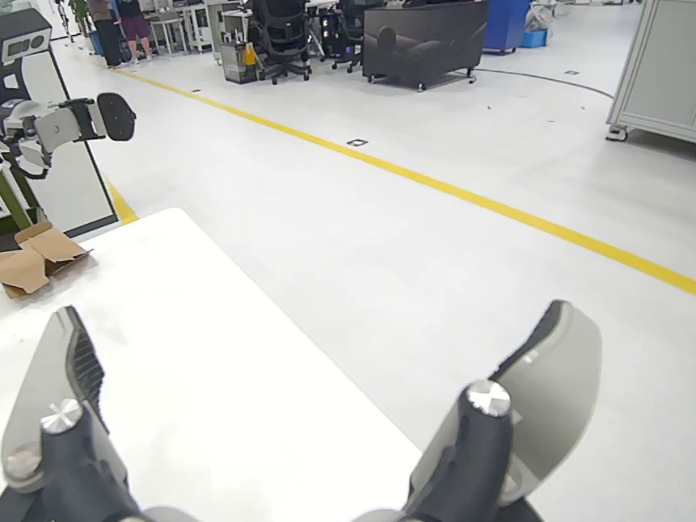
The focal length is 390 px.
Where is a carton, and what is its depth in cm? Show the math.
Position in the image: (47, 250)
Edge pixels: (0, 281), (64, 235)
Apparent span = √((64 - 0)² + (281 - 235)²) = 79 px
True span ≈ 13.8 cm
Depth = focal length × true span / apparent span = 390 × 13.8 / 79 = 68.1 cm
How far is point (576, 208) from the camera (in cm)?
183.5
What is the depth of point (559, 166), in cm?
221.9
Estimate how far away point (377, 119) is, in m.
3.107
